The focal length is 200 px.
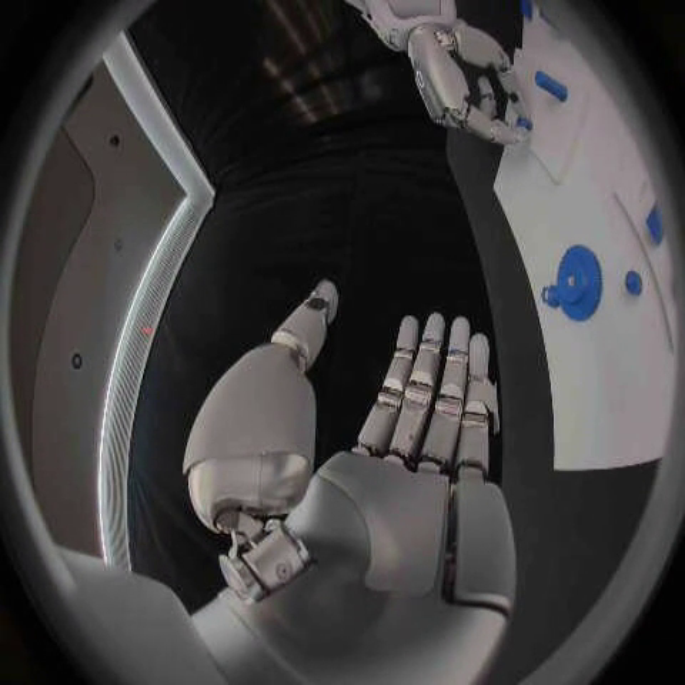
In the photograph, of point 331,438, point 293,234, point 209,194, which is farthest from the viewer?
point 209,194

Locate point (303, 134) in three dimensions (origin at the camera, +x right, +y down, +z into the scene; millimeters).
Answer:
(-300, -1185, 1064)

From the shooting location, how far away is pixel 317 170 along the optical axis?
99.5 centimetres

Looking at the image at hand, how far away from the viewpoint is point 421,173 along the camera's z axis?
834mm

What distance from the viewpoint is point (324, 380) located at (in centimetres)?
62.5

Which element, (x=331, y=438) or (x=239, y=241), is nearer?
(x=331, y=438)

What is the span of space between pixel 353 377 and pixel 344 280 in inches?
11.75

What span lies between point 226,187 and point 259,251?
35.82 inches

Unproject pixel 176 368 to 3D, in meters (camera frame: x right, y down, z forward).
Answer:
(-0.886, 0.107, 0.790)

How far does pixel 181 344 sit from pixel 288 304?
672mm

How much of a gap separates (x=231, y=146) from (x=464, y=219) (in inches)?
63.77

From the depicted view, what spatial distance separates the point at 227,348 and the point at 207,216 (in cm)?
108.9

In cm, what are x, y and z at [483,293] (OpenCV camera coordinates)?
(49.4, -14.5, 59.2)

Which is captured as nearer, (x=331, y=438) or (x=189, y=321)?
(x=331, y=438)

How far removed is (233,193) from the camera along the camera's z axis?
46.04 inches

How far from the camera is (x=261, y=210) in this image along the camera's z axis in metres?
0.990

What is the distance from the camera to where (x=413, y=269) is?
0.680 meters

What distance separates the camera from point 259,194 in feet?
3.470

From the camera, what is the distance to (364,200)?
83.5 centimetres

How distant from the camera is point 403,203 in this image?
78.8 centimetres

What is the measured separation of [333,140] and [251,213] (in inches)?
27.31

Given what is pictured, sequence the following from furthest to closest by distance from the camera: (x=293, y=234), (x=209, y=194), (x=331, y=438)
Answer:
1. (x=209, y=194)
2. (x=293, y=234)
3. (x=331, y=438)

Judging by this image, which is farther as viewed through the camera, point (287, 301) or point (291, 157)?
point (291, 157)
